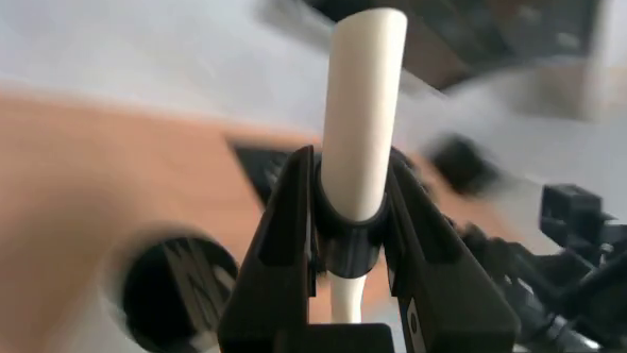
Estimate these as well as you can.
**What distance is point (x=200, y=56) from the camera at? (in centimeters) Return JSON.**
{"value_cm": 72.1}

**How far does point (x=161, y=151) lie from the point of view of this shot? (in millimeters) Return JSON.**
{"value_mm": 695}

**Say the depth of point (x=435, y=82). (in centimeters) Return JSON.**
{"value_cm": 103.9}

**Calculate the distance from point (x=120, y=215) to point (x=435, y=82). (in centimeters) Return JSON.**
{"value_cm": 90.8}

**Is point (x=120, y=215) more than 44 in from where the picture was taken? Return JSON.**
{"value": false}

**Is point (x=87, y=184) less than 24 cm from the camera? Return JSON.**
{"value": false}

